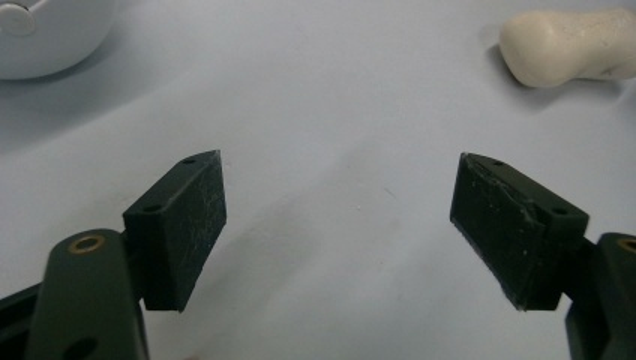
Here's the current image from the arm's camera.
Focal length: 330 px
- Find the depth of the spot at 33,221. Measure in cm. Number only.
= 12.3
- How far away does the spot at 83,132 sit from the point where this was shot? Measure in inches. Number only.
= 5.6
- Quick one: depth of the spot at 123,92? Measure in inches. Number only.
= 6.0
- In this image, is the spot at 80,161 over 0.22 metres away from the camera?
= no
